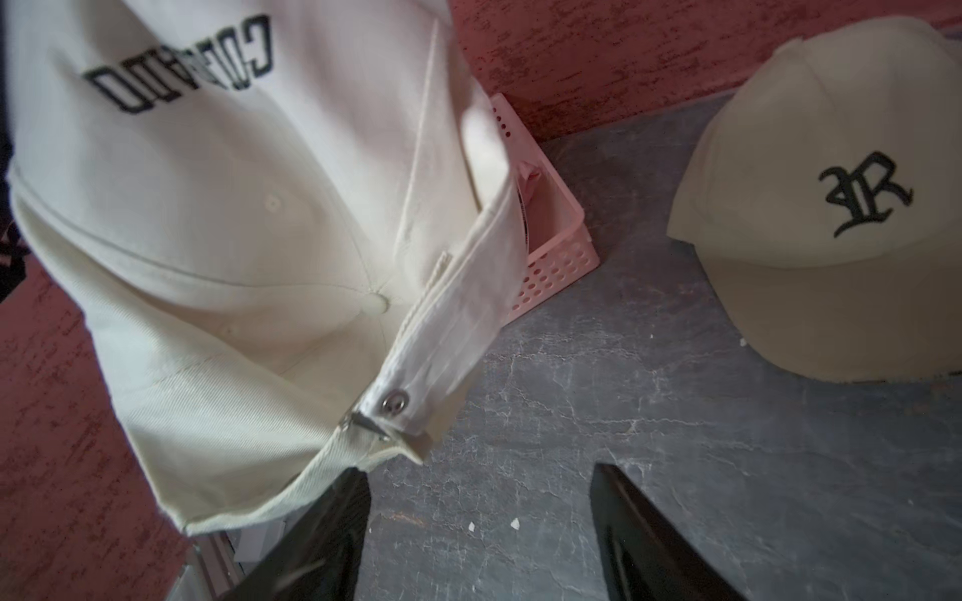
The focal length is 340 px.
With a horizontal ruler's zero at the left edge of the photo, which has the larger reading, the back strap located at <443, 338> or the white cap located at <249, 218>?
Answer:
the back strap
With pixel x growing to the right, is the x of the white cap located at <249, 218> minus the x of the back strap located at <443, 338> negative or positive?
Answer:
negative
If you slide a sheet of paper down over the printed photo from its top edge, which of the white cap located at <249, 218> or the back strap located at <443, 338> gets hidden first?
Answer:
the white cap
